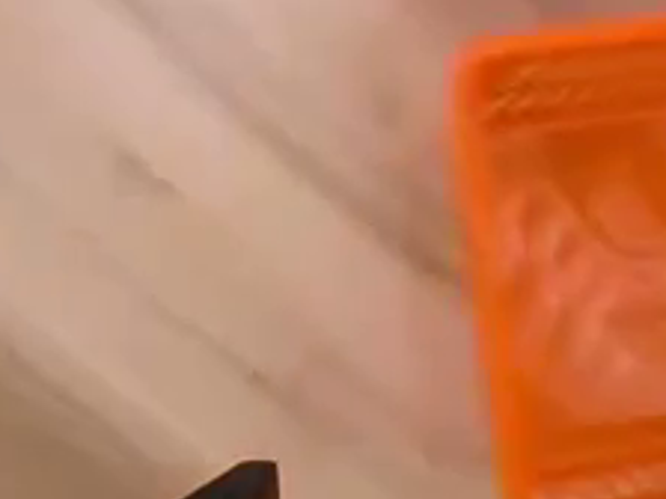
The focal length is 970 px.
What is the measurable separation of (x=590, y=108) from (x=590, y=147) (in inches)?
0.50

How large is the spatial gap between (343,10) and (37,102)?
7.3cm

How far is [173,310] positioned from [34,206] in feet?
0.129

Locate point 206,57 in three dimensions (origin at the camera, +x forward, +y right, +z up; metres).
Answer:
(0.228, -0.028, 0.044)

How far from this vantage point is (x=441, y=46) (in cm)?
23.5

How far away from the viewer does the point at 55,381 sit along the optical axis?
0.228 meters

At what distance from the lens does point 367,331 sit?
9.32 inches

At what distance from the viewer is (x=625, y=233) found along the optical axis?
0.243 m

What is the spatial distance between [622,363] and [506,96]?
7.8 centimetres

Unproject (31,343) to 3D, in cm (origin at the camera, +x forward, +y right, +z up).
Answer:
(22.7, -7.0, -2.2)

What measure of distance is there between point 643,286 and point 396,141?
0.075m

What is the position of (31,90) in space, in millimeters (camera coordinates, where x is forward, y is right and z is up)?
(224, -67, 35)

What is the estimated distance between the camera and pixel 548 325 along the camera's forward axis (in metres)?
0.242

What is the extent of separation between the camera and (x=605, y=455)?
9.69 inches

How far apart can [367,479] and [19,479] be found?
0.275 feet

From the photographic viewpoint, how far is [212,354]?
232 mm

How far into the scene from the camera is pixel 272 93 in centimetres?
23.1

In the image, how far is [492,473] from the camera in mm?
243
